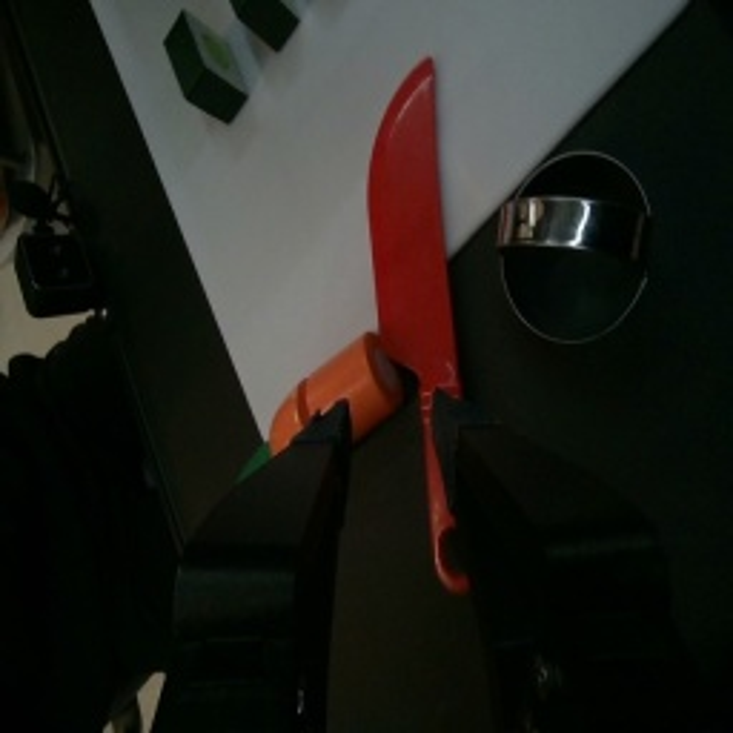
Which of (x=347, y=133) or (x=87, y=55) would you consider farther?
(x=87, y=55)

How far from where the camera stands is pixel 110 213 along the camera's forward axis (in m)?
0.357

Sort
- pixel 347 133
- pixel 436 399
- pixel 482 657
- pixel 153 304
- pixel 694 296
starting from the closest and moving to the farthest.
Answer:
pixel 436 399
pixel 694 296
pixel 482 657
pixel 347 133
pixel 153 304

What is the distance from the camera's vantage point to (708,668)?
17.6 cm

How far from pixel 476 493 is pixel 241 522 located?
0.179 ft

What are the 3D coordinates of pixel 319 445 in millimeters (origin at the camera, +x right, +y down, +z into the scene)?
(-12, 14, 110)

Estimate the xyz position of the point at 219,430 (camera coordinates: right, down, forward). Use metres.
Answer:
(-0.101, 0.032, 0.301)

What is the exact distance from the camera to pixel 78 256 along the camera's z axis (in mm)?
346

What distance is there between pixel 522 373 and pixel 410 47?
0.139 meters

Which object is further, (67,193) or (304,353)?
(67,193)

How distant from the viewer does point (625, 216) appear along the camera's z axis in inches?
5.52

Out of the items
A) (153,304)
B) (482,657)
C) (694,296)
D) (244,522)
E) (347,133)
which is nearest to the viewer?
(244,522)

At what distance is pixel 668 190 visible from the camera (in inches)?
7.09

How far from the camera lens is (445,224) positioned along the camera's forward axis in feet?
0.737

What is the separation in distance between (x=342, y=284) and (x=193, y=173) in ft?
0.459

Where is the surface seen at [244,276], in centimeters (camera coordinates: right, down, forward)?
(-8.1, -4.4, 28.9)

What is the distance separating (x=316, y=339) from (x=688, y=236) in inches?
7.17

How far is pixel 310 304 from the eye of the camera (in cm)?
26.5

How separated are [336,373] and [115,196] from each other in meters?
0.249

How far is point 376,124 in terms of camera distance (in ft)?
0.796

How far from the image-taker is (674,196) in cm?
17.9

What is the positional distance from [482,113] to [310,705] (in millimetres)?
201

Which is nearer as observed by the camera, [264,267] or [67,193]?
[264,267]
